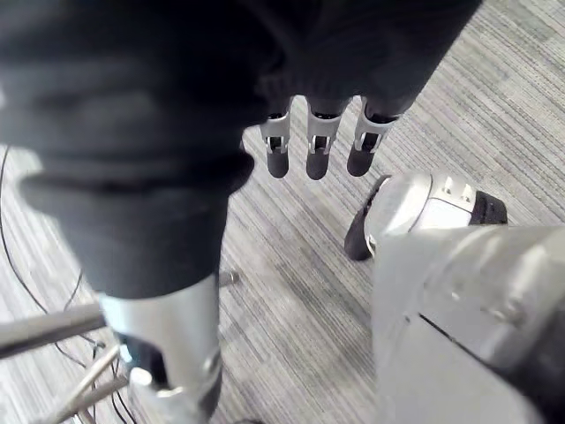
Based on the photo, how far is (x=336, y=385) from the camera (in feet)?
1.969

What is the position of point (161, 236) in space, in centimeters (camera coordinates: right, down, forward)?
(-2.7, 0.3, 6.5)

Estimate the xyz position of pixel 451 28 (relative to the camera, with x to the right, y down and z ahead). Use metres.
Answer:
(0.041, -0.046, 0.062)

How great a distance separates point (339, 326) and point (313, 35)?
0.632 meters

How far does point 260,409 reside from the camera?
0.645 metres

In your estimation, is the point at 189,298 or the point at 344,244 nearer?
the point at 189,298

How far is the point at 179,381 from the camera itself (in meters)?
0.116

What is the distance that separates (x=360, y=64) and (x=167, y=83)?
4.8 centimetres

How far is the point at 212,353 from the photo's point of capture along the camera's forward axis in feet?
0.387

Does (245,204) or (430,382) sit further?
(245,204)

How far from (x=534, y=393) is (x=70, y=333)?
0.345m

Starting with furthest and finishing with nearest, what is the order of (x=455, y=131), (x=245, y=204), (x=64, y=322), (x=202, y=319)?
(x=245, y=204) → (x=455, y=131) → (x=64, y=322) → (x=202, y=319)

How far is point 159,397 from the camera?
0.123 meters

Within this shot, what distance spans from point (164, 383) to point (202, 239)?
8.1 centimetres

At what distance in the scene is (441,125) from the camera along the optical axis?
1.827 feet

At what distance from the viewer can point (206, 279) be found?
83mm

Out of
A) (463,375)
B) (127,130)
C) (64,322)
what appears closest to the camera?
(127,130)

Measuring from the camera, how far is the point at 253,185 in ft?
2.276

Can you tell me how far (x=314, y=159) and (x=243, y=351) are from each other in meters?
0.619

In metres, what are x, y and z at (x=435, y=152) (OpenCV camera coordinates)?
(0.335, -0.147, 0.560)

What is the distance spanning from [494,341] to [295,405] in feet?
2.042

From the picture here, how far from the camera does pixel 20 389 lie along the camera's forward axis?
885mm

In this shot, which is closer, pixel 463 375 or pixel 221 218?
pixel 221 218
